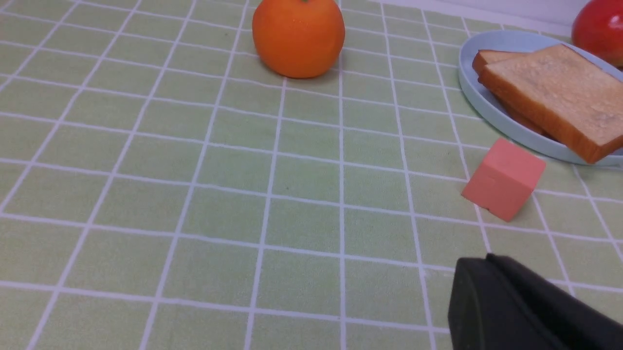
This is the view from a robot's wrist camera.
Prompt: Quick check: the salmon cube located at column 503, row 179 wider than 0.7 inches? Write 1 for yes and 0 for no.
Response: 1

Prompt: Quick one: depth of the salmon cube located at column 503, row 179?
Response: ~0.283 metres

